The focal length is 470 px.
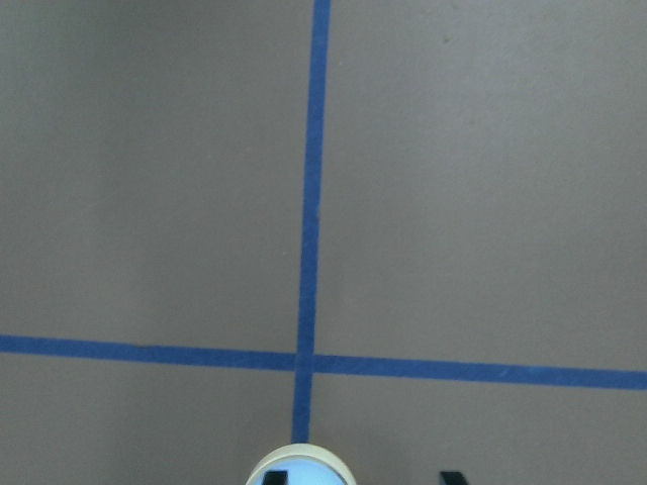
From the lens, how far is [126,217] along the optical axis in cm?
27.7

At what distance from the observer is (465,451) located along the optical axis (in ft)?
0.835

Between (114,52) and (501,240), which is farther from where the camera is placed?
(114,52)

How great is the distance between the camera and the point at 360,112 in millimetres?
275

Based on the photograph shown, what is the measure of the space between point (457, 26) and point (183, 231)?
202 millimetres

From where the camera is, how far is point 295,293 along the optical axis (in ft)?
0.878

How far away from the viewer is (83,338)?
273 mm

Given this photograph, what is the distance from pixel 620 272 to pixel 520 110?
4.18 inches

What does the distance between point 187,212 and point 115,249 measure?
1.87 inches

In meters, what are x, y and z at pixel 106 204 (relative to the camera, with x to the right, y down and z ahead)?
(-0.128, -0.022, 0.279)

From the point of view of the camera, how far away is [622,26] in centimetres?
27.1

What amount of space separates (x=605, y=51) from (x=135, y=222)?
0.956ft

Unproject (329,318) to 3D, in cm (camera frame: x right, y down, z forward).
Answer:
(0.4, 4.3, 26.5)

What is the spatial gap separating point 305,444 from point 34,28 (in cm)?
30.1

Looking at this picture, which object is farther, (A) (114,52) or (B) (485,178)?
(A) (114,52)

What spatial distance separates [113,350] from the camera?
0.271 meters

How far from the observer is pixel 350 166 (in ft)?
0.894

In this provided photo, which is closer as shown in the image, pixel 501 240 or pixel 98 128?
pixel 501 240

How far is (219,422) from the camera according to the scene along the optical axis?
264 mm

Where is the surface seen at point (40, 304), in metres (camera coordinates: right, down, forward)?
(-0.166, 0.037, 0.275)

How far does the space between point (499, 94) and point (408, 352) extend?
0.516ft
